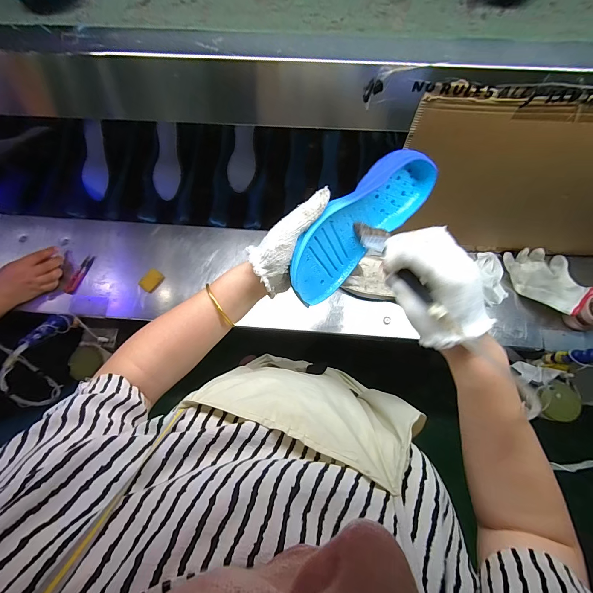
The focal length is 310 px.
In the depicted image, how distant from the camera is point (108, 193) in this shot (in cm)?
84.5

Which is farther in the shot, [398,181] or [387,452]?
[398,181]

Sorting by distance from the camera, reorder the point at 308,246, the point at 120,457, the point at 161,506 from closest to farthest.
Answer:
the point at 161,506 < the point at 120,457 < the point at 308,246

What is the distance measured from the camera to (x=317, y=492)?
20.4cm

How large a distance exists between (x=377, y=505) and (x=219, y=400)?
14.6 centimetres

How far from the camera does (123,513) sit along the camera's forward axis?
0.187 meters

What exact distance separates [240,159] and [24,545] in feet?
2.727

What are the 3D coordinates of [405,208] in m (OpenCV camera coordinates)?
(0.141, -0.114, 0.403)

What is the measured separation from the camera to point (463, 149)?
59.1 cm

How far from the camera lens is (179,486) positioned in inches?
7.84

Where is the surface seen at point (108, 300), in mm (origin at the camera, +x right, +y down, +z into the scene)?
(-444, 10, 732)

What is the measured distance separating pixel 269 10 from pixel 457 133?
393 mm

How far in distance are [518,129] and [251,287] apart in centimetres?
53.7

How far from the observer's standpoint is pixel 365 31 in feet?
1.156

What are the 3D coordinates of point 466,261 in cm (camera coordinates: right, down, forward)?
(16.3, -3.4, 29.6)

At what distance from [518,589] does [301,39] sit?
0.533 m

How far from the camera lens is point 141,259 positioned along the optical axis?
0.764 metres

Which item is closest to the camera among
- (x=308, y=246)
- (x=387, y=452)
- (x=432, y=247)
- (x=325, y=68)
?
(x=387, y=452)

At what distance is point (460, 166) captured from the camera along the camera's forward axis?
612 mm

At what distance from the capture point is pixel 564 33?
345 mm

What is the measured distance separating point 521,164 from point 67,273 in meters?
0.989

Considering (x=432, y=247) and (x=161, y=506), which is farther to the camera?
(x=432, y=247)

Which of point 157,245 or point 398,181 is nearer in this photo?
point 398,181
